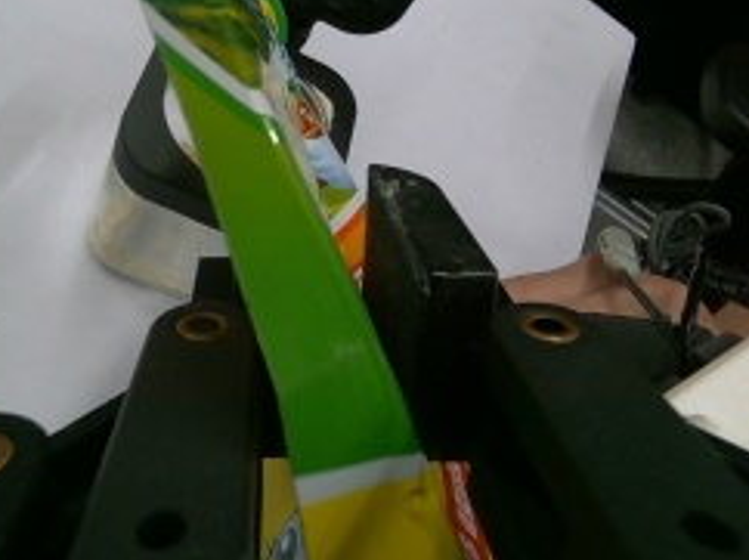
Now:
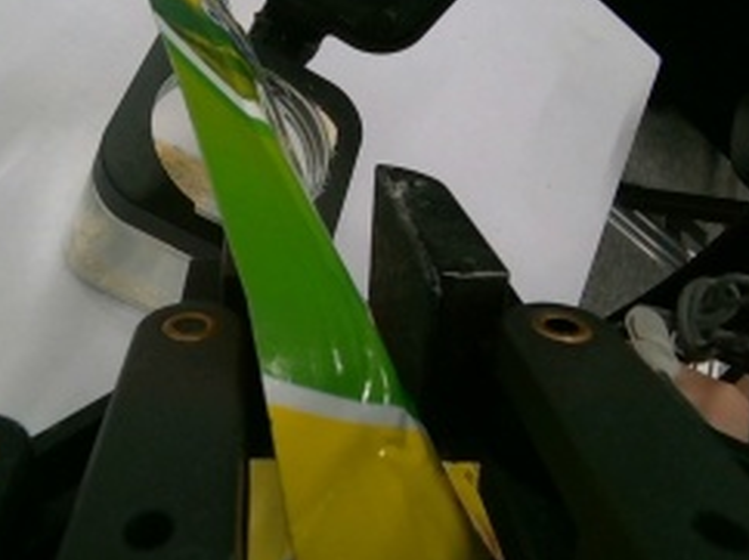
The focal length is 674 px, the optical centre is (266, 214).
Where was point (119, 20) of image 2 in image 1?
[120, 32]
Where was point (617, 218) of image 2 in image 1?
[611, 205]
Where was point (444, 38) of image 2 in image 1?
[425, 30]
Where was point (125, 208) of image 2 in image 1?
[148, 186]
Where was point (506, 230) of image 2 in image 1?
[500, 203]
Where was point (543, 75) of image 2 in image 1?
[522, 59]
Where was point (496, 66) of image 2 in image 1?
[478, 53]
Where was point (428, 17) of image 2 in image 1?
out of view
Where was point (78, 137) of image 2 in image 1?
[92, 139]
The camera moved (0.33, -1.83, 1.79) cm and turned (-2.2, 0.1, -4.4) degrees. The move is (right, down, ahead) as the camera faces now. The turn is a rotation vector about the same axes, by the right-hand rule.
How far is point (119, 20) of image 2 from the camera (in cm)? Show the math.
Match in image 1: (120, 32)
Lens distortion: small
Without the rotation = (120, 32) rotated by (2.2, -0.1, 4.4) degrees = (133, -7)
Shift in y = -7 - 20 = -27 px
Pixels from centre = -7 - 214 = -221 px
Depth = (focal length · move down - pixels from centre · move ahead) / shift = (674 · (-1.83) - (-221) · 1.79) / (-27) = (-1233.42 - (-395.59)) / (-27) = -837.83 / (-27) = 31.0 cm
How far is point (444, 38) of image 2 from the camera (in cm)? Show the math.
Match in image 1: (425, 30)
Lens distortion: small
Without the rotation = (425, 30) rotated by (2.2, -0.1, 4.4) degrees = (440, 15)
Shift in y = 15 - 38 = -23 px
Pixels from centre = 15 - 214 = -199 px
Depth = (focal length · move down - pixels from centre · move ahead) / shift = (674 · (-1.83) - (-199) · 1.79) / (-23) = (-1233.42 - (-356.21)) / (-23) = -877.21 / (-23) = 38.1 cm
